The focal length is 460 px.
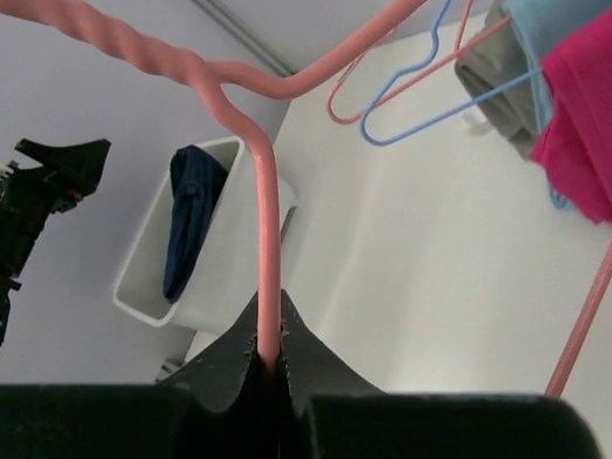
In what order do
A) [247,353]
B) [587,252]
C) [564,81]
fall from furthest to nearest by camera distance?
[587,252], [564,81], [247,353]

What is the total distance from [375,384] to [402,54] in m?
0.584

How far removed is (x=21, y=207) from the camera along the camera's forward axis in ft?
1.711

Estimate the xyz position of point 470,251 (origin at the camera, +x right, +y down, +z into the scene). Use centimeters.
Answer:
(20.6, 2.8, 58.8)

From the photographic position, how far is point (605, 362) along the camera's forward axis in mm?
444

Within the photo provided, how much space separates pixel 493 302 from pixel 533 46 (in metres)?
0.302

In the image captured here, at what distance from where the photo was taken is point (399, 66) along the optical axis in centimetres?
84.0

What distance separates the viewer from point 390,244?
0.682 metres

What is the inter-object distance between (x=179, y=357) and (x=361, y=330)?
1.589 ft

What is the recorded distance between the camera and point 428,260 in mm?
626

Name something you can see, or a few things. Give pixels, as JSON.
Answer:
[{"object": "pink hanger", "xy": [263, 215]}, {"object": "blue hanger", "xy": [448, 114]}]

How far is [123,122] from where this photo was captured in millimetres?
889

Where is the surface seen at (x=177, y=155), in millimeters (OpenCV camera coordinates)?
(-201, -116, 713)

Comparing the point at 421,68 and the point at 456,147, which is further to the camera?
the point at 421,68

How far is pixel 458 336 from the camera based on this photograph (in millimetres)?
552

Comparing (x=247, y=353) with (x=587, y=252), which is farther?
(x=587, y=252)

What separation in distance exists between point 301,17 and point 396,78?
0.909 feet

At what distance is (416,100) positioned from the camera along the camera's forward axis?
0.773 metres
